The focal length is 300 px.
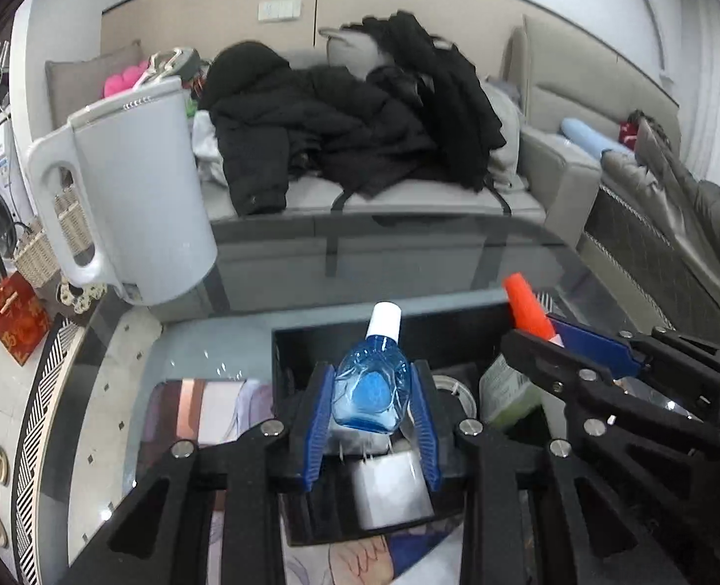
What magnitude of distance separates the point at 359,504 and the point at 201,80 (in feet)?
3.87

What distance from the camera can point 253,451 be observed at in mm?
64

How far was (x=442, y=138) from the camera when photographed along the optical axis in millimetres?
673

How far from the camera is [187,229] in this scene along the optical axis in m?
0.28

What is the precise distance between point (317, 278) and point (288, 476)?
0.27 m

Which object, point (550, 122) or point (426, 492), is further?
point (550, 122)

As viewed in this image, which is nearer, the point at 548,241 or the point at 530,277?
the point at 530,277

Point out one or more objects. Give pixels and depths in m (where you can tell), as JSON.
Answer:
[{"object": "glass table", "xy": [107, 407]}, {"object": "printed mat", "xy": [196, 407], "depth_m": 0.195}, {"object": "open black box", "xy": [355, 328], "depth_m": 0.176}, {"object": "white kettle", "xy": [137, 195], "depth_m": 0.211}, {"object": "tape roll", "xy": [456, 390]}, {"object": "white block", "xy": [392, 489], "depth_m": 0.139}]

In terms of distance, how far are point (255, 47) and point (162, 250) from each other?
2.643ft

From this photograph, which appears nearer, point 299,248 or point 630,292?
point 299,248

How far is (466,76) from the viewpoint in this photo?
583 mm

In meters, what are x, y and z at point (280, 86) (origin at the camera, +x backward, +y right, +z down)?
(-0.732, -0.244, -0.614)

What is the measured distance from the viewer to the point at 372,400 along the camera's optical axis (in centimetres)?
9.9

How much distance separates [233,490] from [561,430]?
16.1cm

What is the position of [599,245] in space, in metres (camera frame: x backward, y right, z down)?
(-0.788, 0.812, -0.161)

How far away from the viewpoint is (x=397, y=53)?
676 millimetres

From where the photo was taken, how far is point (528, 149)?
0.75 m

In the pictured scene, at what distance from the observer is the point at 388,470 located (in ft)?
0.48
